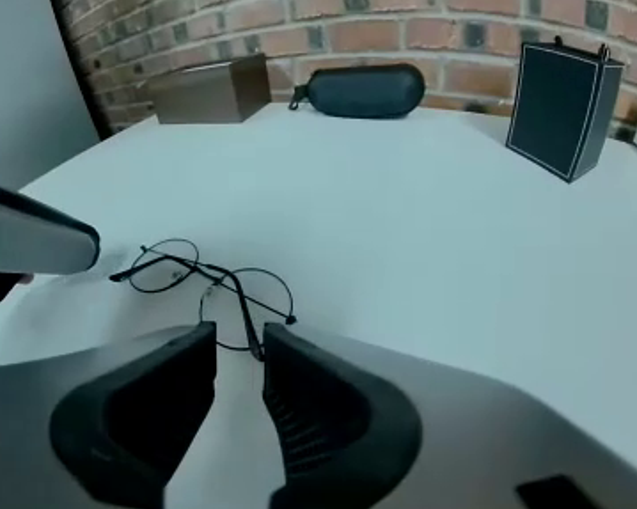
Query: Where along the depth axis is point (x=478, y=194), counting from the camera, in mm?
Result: 234
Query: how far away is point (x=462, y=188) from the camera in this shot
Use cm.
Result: 24.0
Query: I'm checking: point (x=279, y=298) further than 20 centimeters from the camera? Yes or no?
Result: No
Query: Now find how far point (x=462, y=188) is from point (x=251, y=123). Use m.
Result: 0.307
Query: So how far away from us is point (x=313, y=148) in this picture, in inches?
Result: 11.9
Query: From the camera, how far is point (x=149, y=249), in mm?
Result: 196
